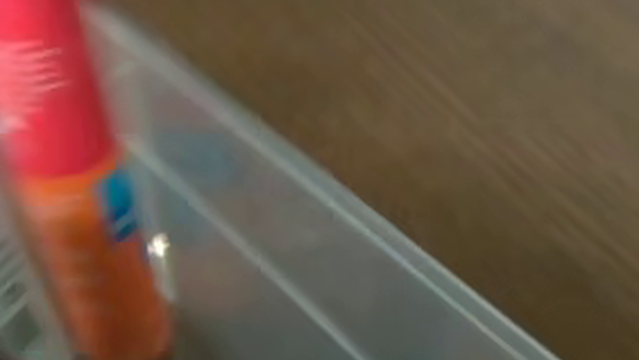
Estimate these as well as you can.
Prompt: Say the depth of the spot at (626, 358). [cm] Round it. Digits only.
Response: 23

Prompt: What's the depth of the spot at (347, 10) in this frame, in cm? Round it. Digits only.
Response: 39

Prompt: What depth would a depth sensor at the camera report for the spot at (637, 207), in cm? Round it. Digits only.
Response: 28

